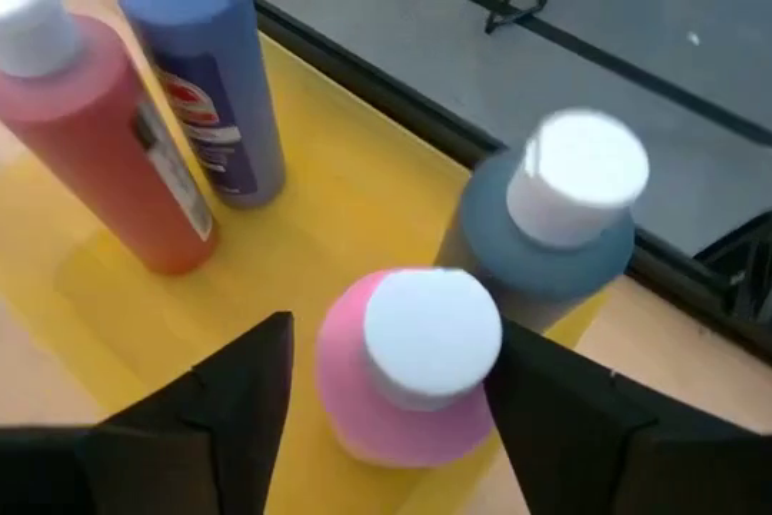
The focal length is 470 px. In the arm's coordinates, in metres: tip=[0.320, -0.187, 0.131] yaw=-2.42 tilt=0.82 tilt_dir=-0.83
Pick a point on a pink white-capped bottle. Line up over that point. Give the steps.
Pink white-capped bottle: pixel (413, 344)
Spot straight below the gripper: (391, 332)
Error right in the picture: about 0.003 m
Error up in the picture: about -0.008 m
Picture right, in the arm's axes = (cos(yaw), sin(yaw)) = (cos(-2.42), sin(-2.42)) = (-0.751, -0.661)
Picture up, in the arm's axes = (-sin(yaw), cos(yaw)) = (0.661, -0.751)
Move = error right * picture right + error up * picture up = 0.003 * (-0.751, -0.661) + (-0.008) * (0.661, -0.751) = (-0.008, 0.004) m
Goal = tip + move = (0.320, -0.187) + (-0.008, 0.004) = (0.312, -0.183) m
Distance to move = sqrt((-0.008)^2 + 0.004^2) = 0.009 m
Already lined up (within 0.02 m)? 0.009 < 0.02, so yes
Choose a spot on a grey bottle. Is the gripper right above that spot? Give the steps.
Grey bottle: pixel (563, 215)
Spot straight below the gripper: (391, 332)
Error right in the picture: about 0.042 m
Error up in the picture: about 0.025 m
Picture right, in the arm's axes = (cos(yaw), sin(yaw)) = (cos(-2.42), sin(-2.42)) = (-0.751, -0.661)
Picture up, in the arm's axes = (-sin(yaw), cos(yaw)) = (0.661, -0.751)
Move = error right * picture right + error up * picture up = 0.042 * (-0.751, -0.661) + 0.025 * (0.661, -0.751) = (-0.015, -0.047) m
Goal = tip + move = (0.320, -0.187) + (-0.015, -0.047) = (0.305, -0.234) m
Distance to move = sqrt((-0.015)^2 + (-0.047)^2) = 0.049 m
Lined up (within 0.02 m)? 0.049 >= 0.02, so no
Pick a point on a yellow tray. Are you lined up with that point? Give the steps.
Yellow tray: pixel (319, 215)
Spot straight below the gripper: (391, 332)
Error right in the picture: about -0.031 m
Error up in the picture: about 0.118 m
Picture right, in the arm's axes = (cos(yaw), sin(yaw)) = (cos(-2.42), sin(-2.42)) = (-0.751, -0.661)
Picture up, in the arm's axes = (-sin(yaw), cos(yaw)) = (0.661, -0.751)
Move = error right * picture right + error up * picture up = -0.031 * (-0.751, -0.661) + 0.118 * (0.661, -0.751) = (0.101, -0.068) m
Goal = tip + move = (0.320, -0.187) + (0.101, -0.068) = (0.421, -0.255) m
Distance to move = sqrt(0.101^2 + (-0.068)^2) = 0.122 m
Lined up (within 0.02 m)? 0.122 >= 0.02, so no
